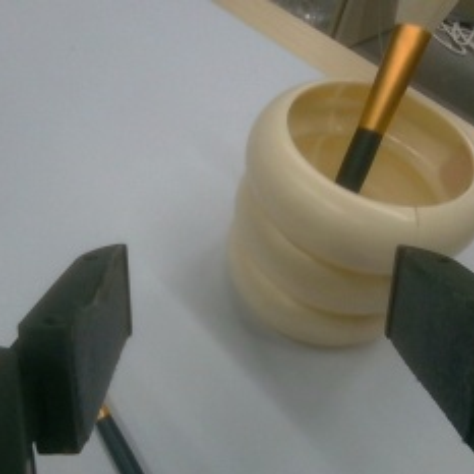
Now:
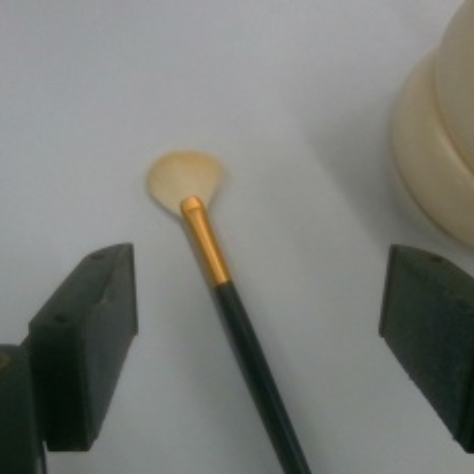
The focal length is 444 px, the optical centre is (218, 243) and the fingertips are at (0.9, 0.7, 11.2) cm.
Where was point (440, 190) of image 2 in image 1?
[264, 304]
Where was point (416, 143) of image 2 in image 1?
[242, 275]
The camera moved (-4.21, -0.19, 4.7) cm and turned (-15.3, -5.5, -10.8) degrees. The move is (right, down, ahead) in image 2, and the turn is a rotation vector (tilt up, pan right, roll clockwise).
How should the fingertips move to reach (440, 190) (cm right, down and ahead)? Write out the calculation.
Same point in image 1: (264, 304)
Lens distortion: small
Without the rotation = (264, 304) rotated by (15.3, 5.5, 10.8) degrees = (306, 197)
Disparity in x = 306 - 440 = -134 px
Pixels from centre = 306 - 218 = 88 px
Depth = (focal length * move right - pixels from centre * move ahead) / disparity = (444 * (-4.21) - 88 * 4.7) / (-134) = (-1869.24 - 413.6) / (-134) = -2282.84 / (-134) = 17.0 cm
Right of the camera = (x - centre x) * depth / focal length = (440 - 218) * 17.0 / 444 = 8.5 cm
Down from the camera = (y - centre y) * depth / focal length = (190 - 243) * 17.0 / 444 = -2.0 cm
Offset = (right, down, depth) - fingertips = (8.5, -2.0, 17.0) - (0.9, 0.7, 11.2) = (7.6, -2.7, 5.8) cm
If I closed now, would that point be between the fingertips? no
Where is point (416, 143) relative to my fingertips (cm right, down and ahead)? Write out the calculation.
Same point in image 1: (242, 275)
Lens distortion: small
Without the rotation = (242, 275) rotated by (15.3, 5.5, 10.8) degrees = (291, 164)
Disparity in x = 291 - 416 = -125 px
Pixels from centre = 291 - 218 = 73 px
Depth = (focal length * move right - pixels from centre * move ahead) / disparity = (444 * (-4.21) - 73 * 4.7) / (-125) = (-1869.24 - 343.1) / (-125) = -2212.34 / (-125) = 17.7 cm
Right of the camera = (x - centre x) * depth / focal length = (416 - 218) * 17.7 / 444 = 7.9 cm
Down from the camera = (y - centre y) * depth / focal length = (143 - 243) * 17.7 / 444 = -4.0 cm
Offset = (right, down, depth) - fingertips = (7.9, -4.0, 17.7) - (0.9, 0.7, 11.2) = (7.0, -4.7, 6.5) cm
If I closed now, would that point be between the fingertips? no
